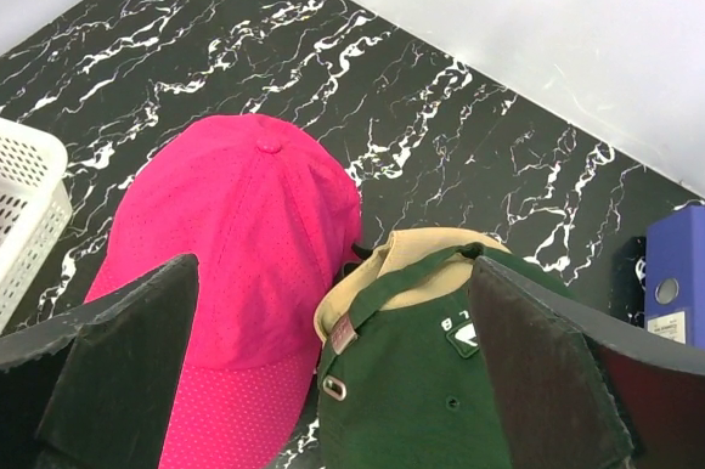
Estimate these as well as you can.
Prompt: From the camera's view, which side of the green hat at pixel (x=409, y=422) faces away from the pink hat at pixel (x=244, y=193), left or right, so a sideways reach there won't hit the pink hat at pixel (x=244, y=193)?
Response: Right.

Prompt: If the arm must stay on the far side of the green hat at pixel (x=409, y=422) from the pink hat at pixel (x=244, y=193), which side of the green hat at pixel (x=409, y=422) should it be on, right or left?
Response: Right.

